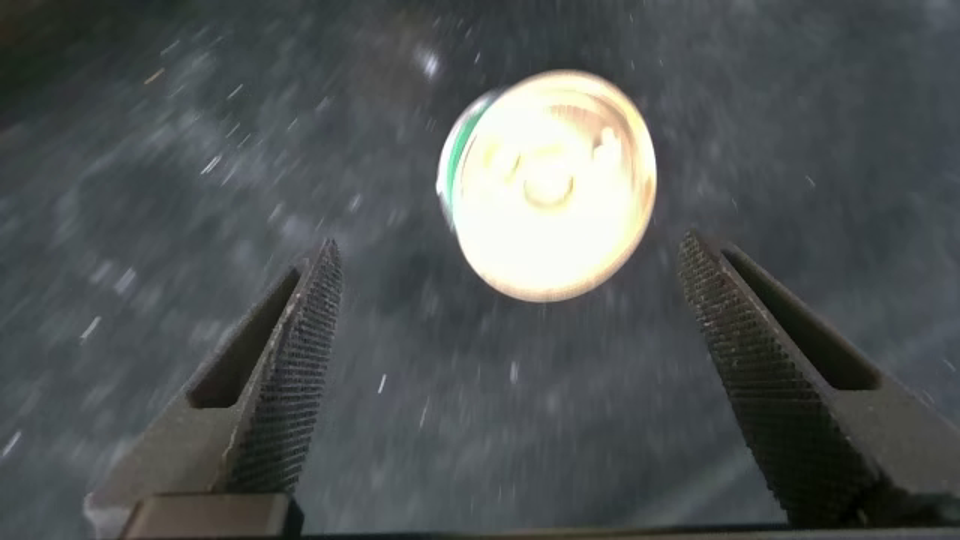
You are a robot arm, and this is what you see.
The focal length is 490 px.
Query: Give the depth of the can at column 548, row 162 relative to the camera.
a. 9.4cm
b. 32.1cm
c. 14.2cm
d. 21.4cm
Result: c. 14.2cm
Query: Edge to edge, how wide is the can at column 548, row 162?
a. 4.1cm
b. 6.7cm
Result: b. 6.7cm
